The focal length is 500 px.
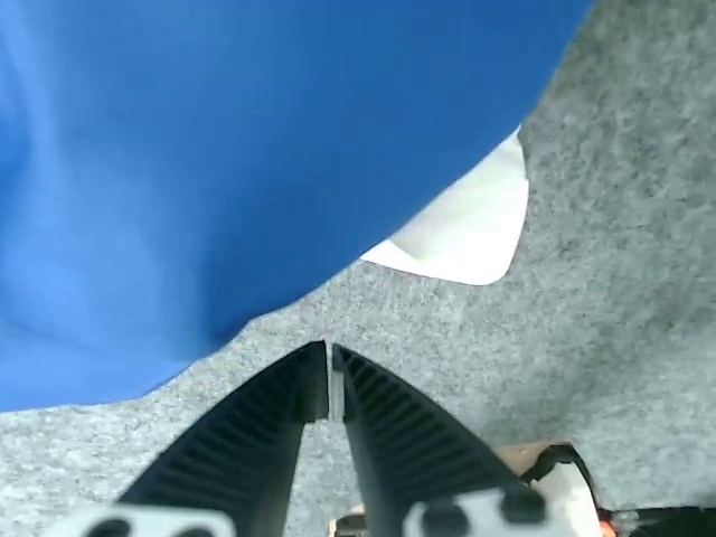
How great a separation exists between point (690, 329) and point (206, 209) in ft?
0.693

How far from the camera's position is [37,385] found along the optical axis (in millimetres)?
112

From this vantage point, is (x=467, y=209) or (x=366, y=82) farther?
(x=467, y=209)

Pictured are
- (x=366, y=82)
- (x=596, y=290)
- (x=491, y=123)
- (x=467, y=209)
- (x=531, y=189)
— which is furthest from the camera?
(x=596, y=290)

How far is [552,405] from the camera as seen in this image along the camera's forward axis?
0.223 m

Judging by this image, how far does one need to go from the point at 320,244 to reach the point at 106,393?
0.062 metres

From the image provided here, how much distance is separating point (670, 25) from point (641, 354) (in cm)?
13.0

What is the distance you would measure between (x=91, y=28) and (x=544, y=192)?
0.474 feet

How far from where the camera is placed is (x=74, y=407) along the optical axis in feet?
0.653

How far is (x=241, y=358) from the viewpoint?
0.634ft

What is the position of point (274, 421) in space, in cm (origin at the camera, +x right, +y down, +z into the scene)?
(-1.6, 3.0, 10.0)

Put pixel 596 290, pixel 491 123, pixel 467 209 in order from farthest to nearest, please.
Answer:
pixel 596 290, pixel 467 209, pixel 491 123

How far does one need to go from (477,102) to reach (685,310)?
0.162 metres

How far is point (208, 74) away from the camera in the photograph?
69 millimetres

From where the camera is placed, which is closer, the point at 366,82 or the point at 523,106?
the point at 366,82

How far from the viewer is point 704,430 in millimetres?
245

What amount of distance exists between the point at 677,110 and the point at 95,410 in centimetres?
23.4

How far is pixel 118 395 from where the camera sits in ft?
0.371

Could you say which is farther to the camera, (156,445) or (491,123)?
(156,445)

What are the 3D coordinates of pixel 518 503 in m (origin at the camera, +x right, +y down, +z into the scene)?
(0.025, 0.036, 0.077)

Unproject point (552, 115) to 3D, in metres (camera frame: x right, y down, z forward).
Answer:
(0.061, -0.047, 0.157)

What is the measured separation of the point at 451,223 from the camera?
0.442 ft

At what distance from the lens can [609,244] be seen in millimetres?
184
